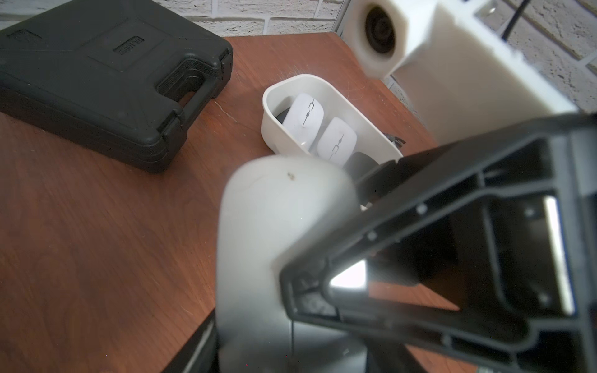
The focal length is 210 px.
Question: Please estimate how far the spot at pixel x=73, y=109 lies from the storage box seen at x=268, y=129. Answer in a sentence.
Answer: The distance is about 211 millimeters.

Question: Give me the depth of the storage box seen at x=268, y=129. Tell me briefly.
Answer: 318 millimeters.

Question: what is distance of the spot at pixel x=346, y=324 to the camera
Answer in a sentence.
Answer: I'd say 63 millimeters.

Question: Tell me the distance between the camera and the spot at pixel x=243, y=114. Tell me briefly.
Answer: Depth: 365 millimeters.

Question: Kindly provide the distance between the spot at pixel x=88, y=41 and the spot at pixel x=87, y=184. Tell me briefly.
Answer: Somewhere around 156 millimeters.

